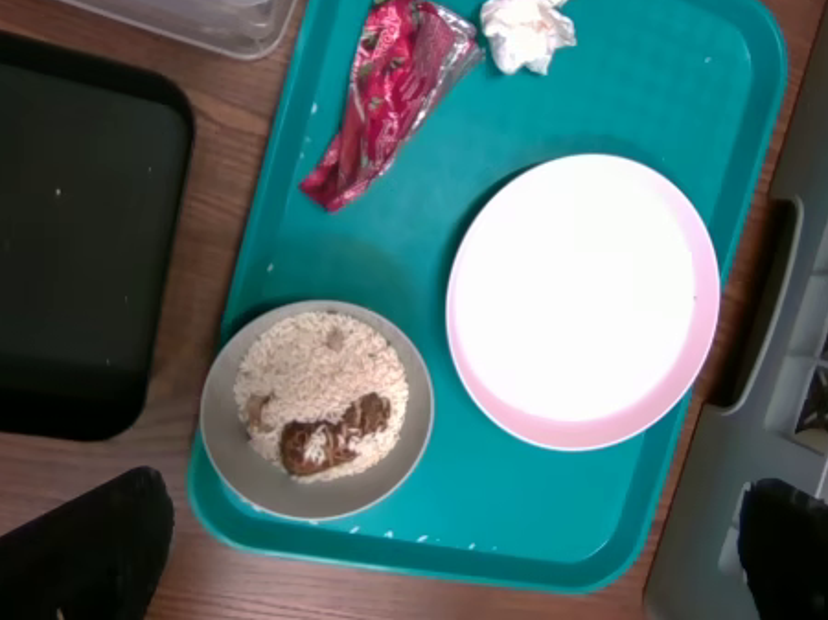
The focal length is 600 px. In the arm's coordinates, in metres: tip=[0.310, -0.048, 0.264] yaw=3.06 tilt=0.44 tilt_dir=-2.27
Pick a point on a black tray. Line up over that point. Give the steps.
Black tray: at (28, 135)
Spot straight below the gripper: (339, 303)
Offset right in the picture ~ -0.157 m
Offset up in the picture ~ 0.088 m
Picture right, in the arm's axes = (cos(yaw), sin(yaw)) = (cos(3.06), sin(3.06)) = (-0.997, 0.082)
Picture up, in the arm's axes = (-sin(yaw), cos(yaw)) = (-0.082, -0.997)
Move = offset right * picture right + offset up * picture up = -0.157 * (-0.997, 0.082) + 0.088 * (-0.082, -0.997) = (0.149, -0.101) m
New position = tip + move = (0.310, -0.048) + (0.149, -0.101) = (0.459, -0.149) m
Length of the move = sqrt(0.149**2 + (-0.101)**2) = 0.180 m
Already lined up (within 0.02 m)? 0.180 >= 0.02, so no
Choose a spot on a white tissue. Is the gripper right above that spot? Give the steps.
White tissue: at (527, 30)
Spot straight below the gripper: (339, 303)
Offset right in the picture ~ 0.104 m
Offset up in the picture ~ 0.155 m
Picture right, in the arm's axes = (cos(yaw), sin(yaw)) = (cos(3.06), sin(3.06)) = (-0.997, 0.082)
Picture up, in the arm's axes = (-sin(yaw), cos(yaw)) = (-0.082, -0.997)
Move = offset right * picture right + offset up * picture up = 0.104 * (-0.997, 0.082) + 0.155 * (-0.082, -0.997) = (-0.116, -0.146) m
New position = tip + move = (0.310, -0.048) + (-0.116, -0.146) = (0.194, -0.194) m
Length of the move = sqrt((-0.116)**2 + (-0.146)**2) = 0.186 m
Lined up (within 0.02 m)? 0.186 >= 0.02, so no
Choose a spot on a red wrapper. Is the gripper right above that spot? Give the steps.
Red wrapper: at (416, 52)
Spot straight below the gripper: (339, 303)
Offset right in the picture ~ 0.042 m
Offset up in the picture ~ 0.140 m
Picture right, in the arm's axes = (cos(yaw), sin(yaw)) = (cos(3.06), sin(3.06)) = (-0.997, 0.082)
Picture up, in the arm's axes = (-sin(yaw), cos(yaw)) = (-0.082, -0.997)
Move = offset right * picture right + offset up * picture up = 0.042 * (-0.997, 0.082) + 0.140 * (-0.082, -0.997) = (-0.053, -0.136) m
New position = tip + move = (0.310, -0.048) + (-0.053, -0.136) = (0.257, -0.184) m
Length of the move = sqrt((-0.053)**2 + (-0.136)**2) = 0.146 m
Lined up (within 0.02 m)? 0.146 >= 0.02, so no
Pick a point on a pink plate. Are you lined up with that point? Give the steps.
Pink plate: at (586, 269)
Spot straight below the gripper: (339, 303)
Offset right in the picture ~ 0.157 m
Offset up in the picture ~ 0.018 m
Picture right, in the arm's axes = (cos(yaw), sin(yaw)) = (cos(3.06), sin(3.06)) = (-0.997, 0.082)
Picture up, in the arm's axes = (-sin(yaw), cos(yaw)) = (-0.082, -0.997)
Move = offset right * picture right + offset up * picture up = 0.157 * (-0.997, 0.082) + 0.018 * (-0.082, -0.997) = (-0.158, -0.005) m
New position = tip + move = (0.310, -0.048) + (-0.158, -0.005) = (0.152, -0.053) m
Length of the move = sqrt((-0.158)**2 + (-0.005)**2) = 0.158 m
Lined up (within 0.02 m)? 0.158 >= 0.02, so no
